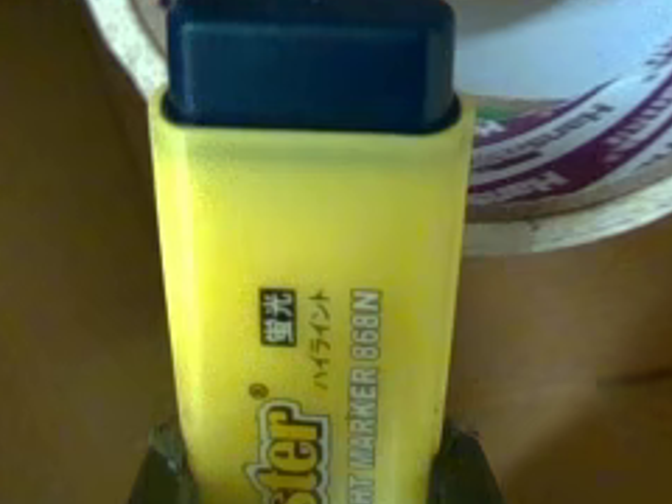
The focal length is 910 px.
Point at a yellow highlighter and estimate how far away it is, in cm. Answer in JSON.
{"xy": [312, 121], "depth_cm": 6.7}
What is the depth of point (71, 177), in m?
0.159
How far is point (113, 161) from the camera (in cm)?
18.0
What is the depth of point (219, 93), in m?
0.067
